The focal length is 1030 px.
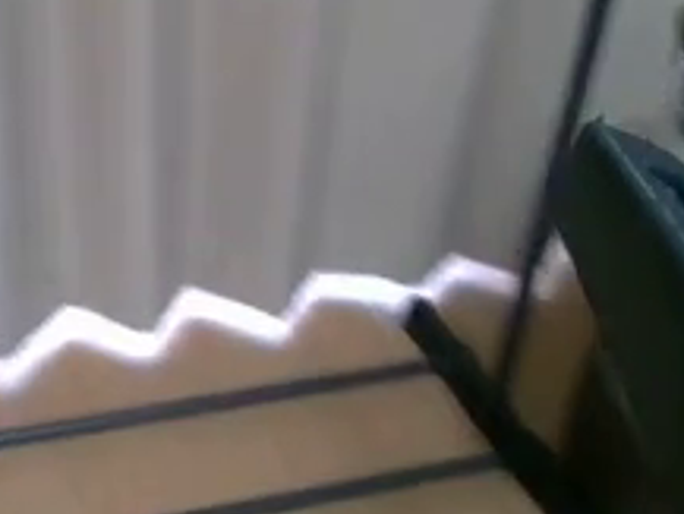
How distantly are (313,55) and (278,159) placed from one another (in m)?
0.132

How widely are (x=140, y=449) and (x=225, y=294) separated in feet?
0.807

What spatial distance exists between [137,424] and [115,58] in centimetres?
42.1

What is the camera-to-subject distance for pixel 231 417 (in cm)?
121.4

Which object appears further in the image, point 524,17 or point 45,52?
point 524,17

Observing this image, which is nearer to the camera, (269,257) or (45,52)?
(45,52)

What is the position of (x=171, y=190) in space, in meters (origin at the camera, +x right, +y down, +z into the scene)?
(-0.198, -0.078, 1.179)

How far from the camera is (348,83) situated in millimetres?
1202

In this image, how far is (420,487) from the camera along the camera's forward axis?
117.5cm

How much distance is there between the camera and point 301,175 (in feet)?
4.005

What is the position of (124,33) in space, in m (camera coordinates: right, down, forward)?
(-0.223, -0.231, 1.031)

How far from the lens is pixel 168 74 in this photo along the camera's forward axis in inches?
42.73

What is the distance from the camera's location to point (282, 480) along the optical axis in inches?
45.45

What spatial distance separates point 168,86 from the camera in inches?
43.04

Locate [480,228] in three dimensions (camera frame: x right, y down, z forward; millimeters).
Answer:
(169, -40, 1415)

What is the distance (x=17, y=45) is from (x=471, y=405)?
66.7 cm

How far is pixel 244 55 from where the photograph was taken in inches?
43.99

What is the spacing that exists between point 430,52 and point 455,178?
18.9cm

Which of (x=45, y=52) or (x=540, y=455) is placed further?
(x=540, y=455)

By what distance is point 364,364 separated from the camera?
4.352 ft

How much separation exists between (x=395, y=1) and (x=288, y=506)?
55.7 centimetres
